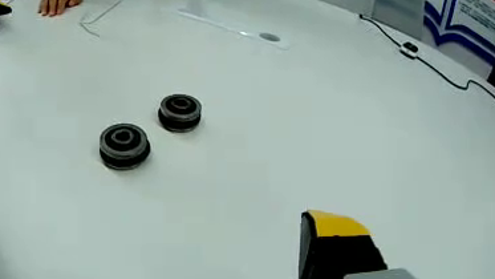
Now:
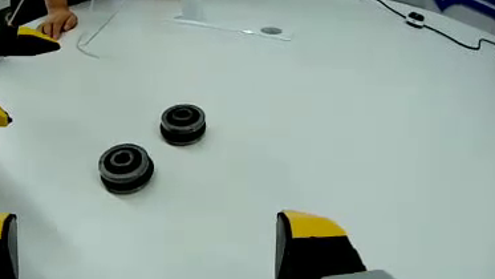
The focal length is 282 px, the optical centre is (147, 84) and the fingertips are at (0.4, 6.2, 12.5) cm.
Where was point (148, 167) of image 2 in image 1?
[145, 148]
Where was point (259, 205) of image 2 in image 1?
[253, 203]
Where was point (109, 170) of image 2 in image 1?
[109, 146]
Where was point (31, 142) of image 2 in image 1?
[29, 112]
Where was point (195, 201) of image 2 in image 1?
[187, 185]
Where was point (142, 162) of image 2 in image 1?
[141, 142]
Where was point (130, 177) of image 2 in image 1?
[128, 155]
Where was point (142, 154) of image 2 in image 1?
[141, 135]
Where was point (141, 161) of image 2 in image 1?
[140, 141]
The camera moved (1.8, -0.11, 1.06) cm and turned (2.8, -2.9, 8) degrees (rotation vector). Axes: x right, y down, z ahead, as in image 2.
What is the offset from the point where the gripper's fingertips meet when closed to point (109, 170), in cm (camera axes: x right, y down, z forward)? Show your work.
Same point in image 1: (109, 146)
Lens distortion: small
With the camera's turn undone = (109, 146) rotated by (-2.8, 2.9, -8) degrees = (133, 164)
Parallax in x = 133 − 109 = 24 px
Pixels from centre = 133 − 147 = -14 px
Depth = (focal length × move right − pixels from centre × move ahead) ÷ parallax = (282 × 1.8 − (-14) × 1.06) ÷ 24 = (507.6 − (-14.84)) ÷ 24 = 522.44 ÷ 24 = 21.8 cm
Right of the camera ≈ -3.1 cm
Down from the camera ≈ 6.9 cm
Offset = (right, down, depth) − fingertips = (-3.1, 6.9, 21.8) − (0.4, 6.2, 12.5) = (-3.5, 0.7, 9.3) cm
Between the fingers? no
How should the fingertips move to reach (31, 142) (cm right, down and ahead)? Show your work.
Same point in image 1: (29, 112)
Lens distortion: too large to triangulate
Depth ≈ 28.2 cm
Right of the camera ≈ -12.6 cm
Down from the camera ≈ 6.3 cm
Offset = (right, down, depth) − fingertips = (-12.6, 6.3, 28.2) − (0.4, 6.2, 12.5) = (-13.0, 0.1, 15.7) cm
Between the fingers? no
